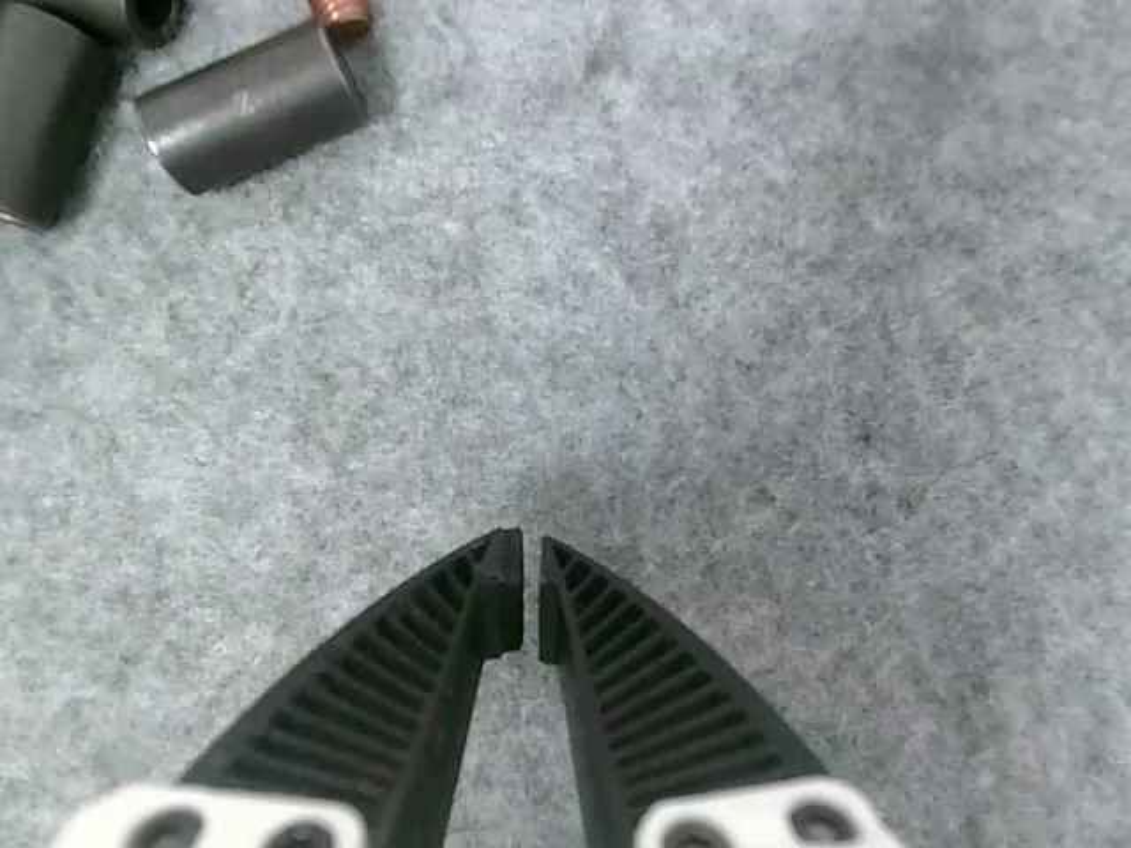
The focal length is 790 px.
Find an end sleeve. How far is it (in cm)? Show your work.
Position in the image: (251, 105)
Opposite edges: (154, 154), (347, 67)
Size in pixels = √((347 - 154)² + (154 - 67)²) = 212 px
True size ≈ 3.5 cm
Depth = focal length · true size / size in pixels = 790 · 3.5 / 212 = 13.0 cm
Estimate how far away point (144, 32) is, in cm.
14.1
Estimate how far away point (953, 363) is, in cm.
13.8
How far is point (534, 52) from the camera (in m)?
0.145
